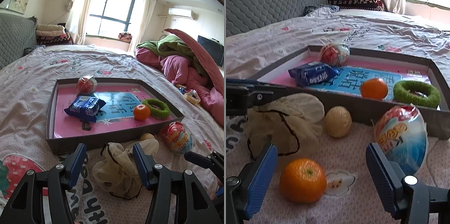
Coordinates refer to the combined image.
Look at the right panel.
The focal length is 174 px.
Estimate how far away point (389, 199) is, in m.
0.069
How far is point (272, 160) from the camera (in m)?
0.106
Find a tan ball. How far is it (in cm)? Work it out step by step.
Location: (339, 121)
Edges: (338, 105), (338, 138)
Size in the image = 138 - 105 = 33 px
Physical size ≈ 3.4 cm
Distance = focal length · physical size / size in the image = 174 · 3.4 / 33 = 17.9 cm
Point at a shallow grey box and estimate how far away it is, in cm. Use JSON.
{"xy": [440, 122], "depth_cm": 16.2}
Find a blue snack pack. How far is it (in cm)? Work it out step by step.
Location: (313, 76)
Edges: (293, 78), (334, 68)
Size in the image = √((334 - 293)² + (78 - 68)²) = 42 px
Physical size ≈ 7.2 cm
Distance = focal length · physical size / size in the image = 174 · 7.2 / 42 = 29.8 cm
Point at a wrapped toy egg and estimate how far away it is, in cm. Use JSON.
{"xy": [334, 54], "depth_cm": 34.0}
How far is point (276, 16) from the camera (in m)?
1.059
